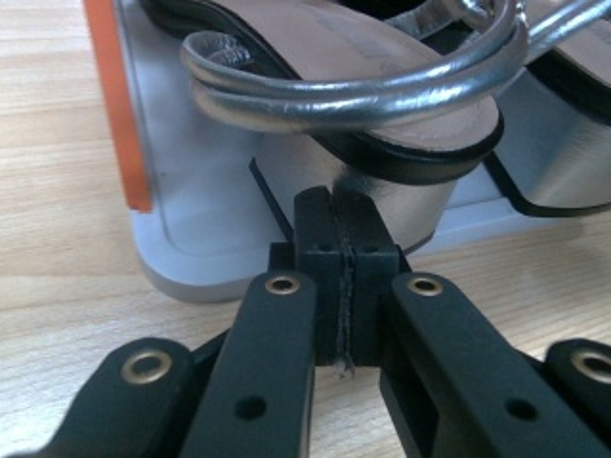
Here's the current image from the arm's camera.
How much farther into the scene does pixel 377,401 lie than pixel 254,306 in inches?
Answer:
2.1
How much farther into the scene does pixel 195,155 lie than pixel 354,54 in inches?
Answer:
2.1
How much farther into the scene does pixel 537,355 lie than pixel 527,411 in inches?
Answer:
3.5
